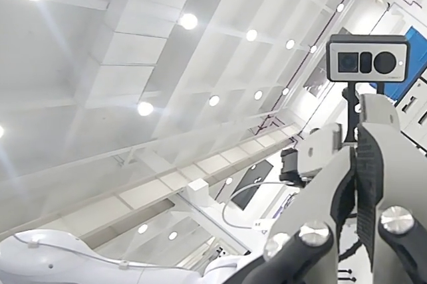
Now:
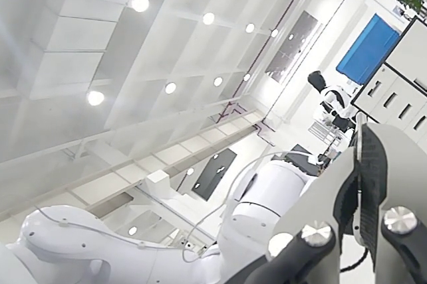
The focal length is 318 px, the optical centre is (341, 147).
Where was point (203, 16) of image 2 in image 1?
[247, 33]
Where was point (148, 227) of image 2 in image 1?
[187, 233]
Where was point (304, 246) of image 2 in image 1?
on the gripper
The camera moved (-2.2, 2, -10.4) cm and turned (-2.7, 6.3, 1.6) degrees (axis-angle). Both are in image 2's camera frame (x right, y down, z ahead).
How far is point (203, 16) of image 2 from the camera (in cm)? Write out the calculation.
Same point in image 1: (247, 33)
Lens distortion: too large to triangulate
Depth by eye ≈ 459.7 cm
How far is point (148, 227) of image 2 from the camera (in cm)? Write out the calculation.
Same point in image 1: (187, 233)
Lens distortion: too large to triangulate
Depth by eye ≈ 527.9 cm
